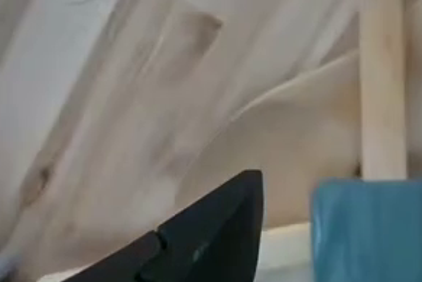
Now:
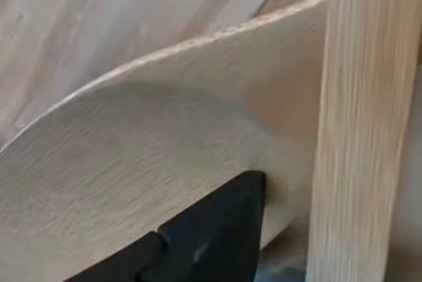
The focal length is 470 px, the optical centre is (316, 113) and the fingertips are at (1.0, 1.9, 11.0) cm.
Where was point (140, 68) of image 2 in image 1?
[269, 96]
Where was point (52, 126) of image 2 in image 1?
[223, 131]
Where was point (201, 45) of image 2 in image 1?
[301, 78]
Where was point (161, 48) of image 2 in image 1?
[278, 85]
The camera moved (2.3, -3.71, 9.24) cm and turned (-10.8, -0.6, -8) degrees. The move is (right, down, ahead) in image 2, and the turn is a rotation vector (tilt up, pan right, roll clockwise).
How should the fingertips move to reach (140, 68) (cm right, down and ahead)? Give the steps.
Same point in image 1: (269, 96)
Lens distortion: small
Corrected for the turn = (269, 96) rotated by (10.8, 0.6, 8) degrees = (282, 0)
Disparity in x = 282 - 140 = 142 px
Pixels from centre = 282 - 316 = -34 px
Depth = (focal length * move right - pixels from centre * move ahead) / disparity = (470 * 2.3 - (-34) * 9.24) / 142 = (1081 - (-314.16)) / 142 = 1395.16 / 142 = 9.8 cm
Right of the camera = (x - centre x) * depth / focal length = (140 - 316) * 9.8 / 470 = -3.7 cm
Down from the camera = (y - centre y) * depth / focal length = (68 - 113) * 9.8 / 470 = -0.9 cm
From the fingertips = (right, down, depth) - fingertips = (-3.7, -0.9, 9.8) - (1.0, 1.9, 11.0) = (-4.7, -2.8, -1.2) cm
If I closed now, would that point be between the fingertips? no
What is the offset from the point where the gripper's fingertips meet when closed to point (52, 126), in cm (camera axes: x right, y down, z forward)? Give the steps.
Same point in image 1: (223, 131)
Lens distortion: small
Corrected for the turn = (223, 131) rotated by (10.8, 0.6, 8) degrees = (232, 29)
Disparity in x = 232 - 52 = 180 px
Pixels from centre = 232 - 316 = -84 px
Depth = (focal length * move right - pixels from centre * move ahead) / disparity = (470 * 2.3 - (-84) * 9.24) / 180 = (1081 - (-776.16)) / 180 = 1857.16 / 180 = 10.3 cm
Right of the camera = (x - centre x) * depth / focal length = (52 - 316) * 10.3 / 470 = -5.8 cm
Down from the camera = (y - centre y) * depth / focal length = (126 - 113) * 10.3 / 470 = 0.3 cm
From the fingertips = (right, down, depth) - fingertips = (-5.8, 0.3, 10.3) - (1.0, 1.9, 11.0) = (-6.8, -1.6, -0.7) cm
If I closed now, would that point be between the fingertips? no
